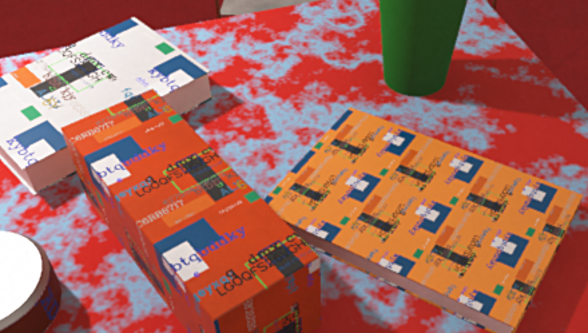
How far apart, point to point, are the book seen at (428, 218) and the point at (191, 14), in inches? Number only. 79.1
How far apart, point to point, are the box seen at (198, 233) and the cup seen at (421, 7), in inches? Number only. 10.1
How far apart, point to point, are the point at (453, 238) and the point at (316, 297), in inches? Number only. 4.4
